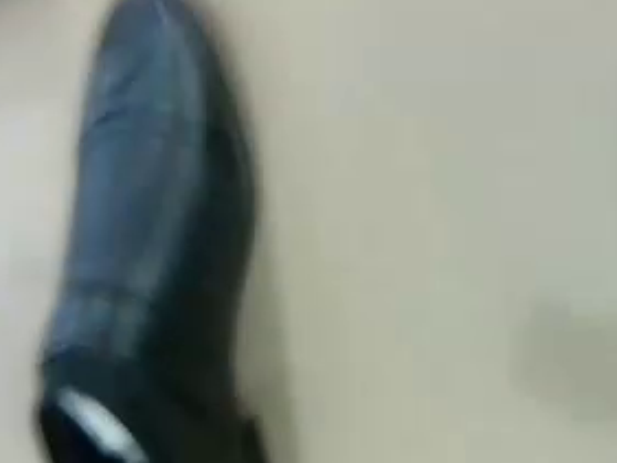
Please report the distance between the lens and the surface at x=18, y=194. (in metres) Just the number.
0.423
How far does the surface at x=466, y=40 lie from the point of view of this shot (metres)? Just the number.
0.303
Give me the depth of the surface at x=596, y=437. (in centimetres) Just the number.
29.1
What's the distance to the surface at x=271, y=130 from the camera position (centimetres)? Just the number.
34.6
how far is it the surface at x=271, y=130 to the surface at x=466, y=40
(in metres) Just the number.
0.094
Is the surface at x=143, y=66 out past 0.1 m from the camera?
yes
